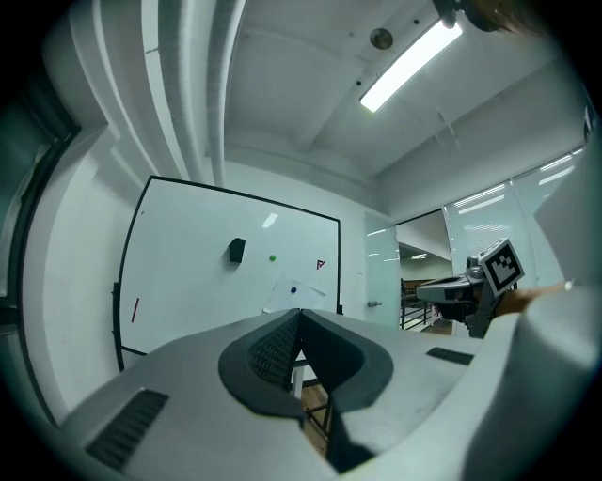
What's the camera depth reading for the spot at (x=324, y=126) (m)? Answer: roughly 1.88 meters
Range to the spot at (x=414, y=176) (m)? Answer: roughly 2.19 meters
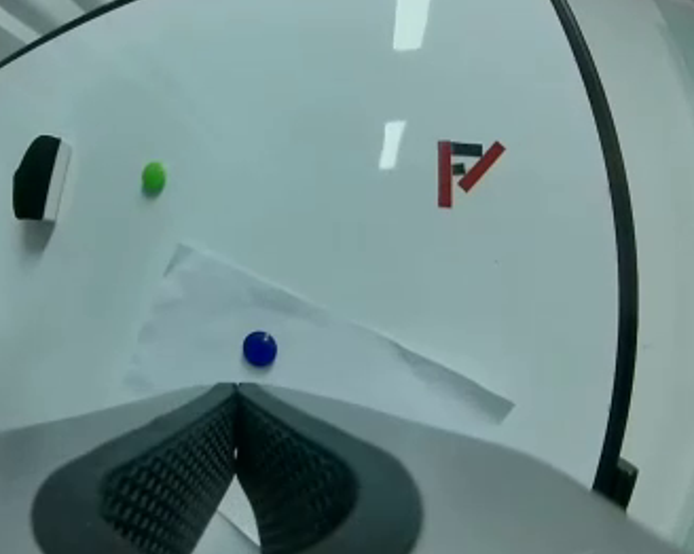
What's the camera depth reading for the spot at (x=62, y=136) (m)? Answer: roughly 0.29 meters
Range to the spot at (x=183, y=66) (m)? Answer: roughly 0.28 meters
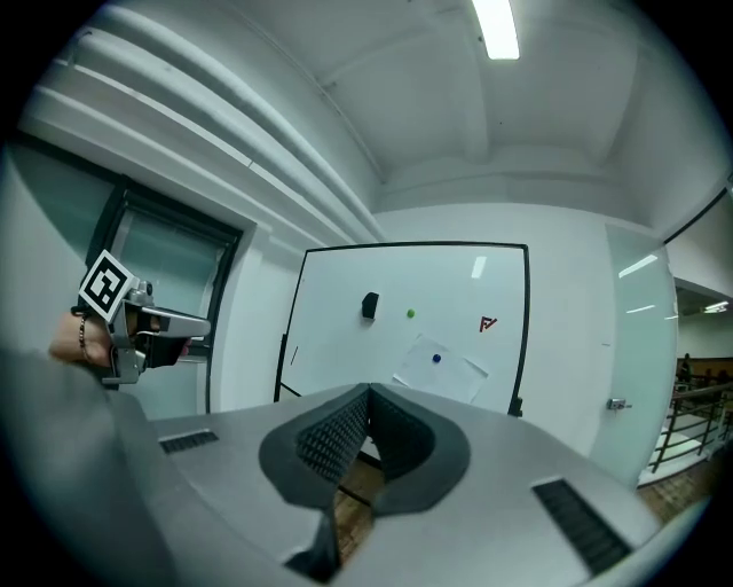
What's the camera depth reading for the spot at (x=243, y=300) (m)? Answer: roughly 0.94 meters
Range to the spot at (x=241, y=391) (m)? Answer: roughly 0.92 meters
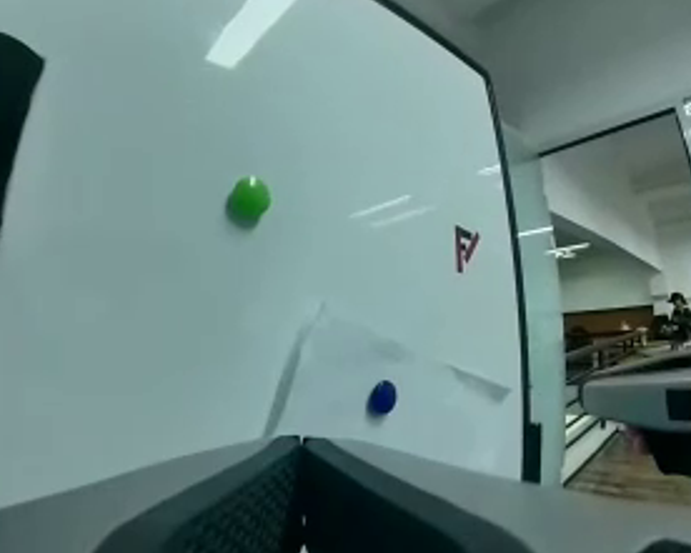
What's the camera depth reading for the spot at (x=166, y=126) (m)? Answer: roughly 0.23 meters
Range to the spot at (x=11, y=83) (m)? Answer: roughly 0.14 meters
